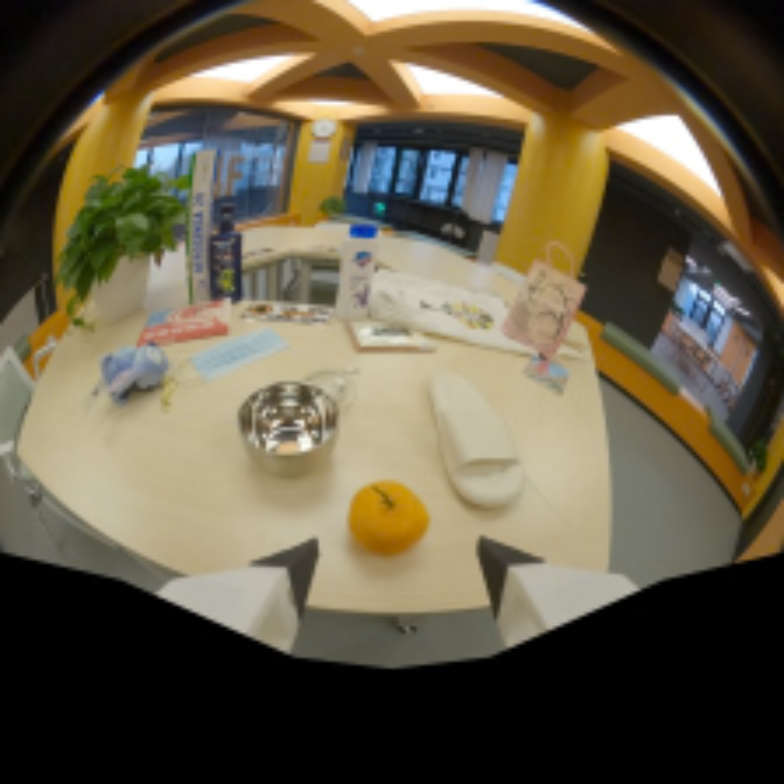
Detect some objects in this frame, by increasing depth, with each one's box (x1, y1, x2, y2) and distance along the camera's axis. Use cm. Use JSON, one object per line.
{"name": "orange fruit", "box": [350, 480, 430, 553], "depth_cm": 24.6}
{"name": "white slipper", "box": [430, 371, 522, 508], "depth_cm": 35.0}
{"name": "metal bowl", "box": [238, 382, 340, 480], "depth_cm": 35.8}
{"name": "blue face mask", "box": [192, 329, 287, 382], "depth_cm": 49.2}
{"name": "dark blue bottle", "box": [210, 203, 242, 301], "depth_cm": 53.3}
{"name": "white bottle", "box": [336, 224, 378, 322], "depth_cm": 54.9}
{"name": "pink paper bag", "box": [500, 259, 584, 360], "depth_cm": 65.1}
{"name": "green potted plant", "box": [318, 196, 346, 217], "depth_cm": 400.8}

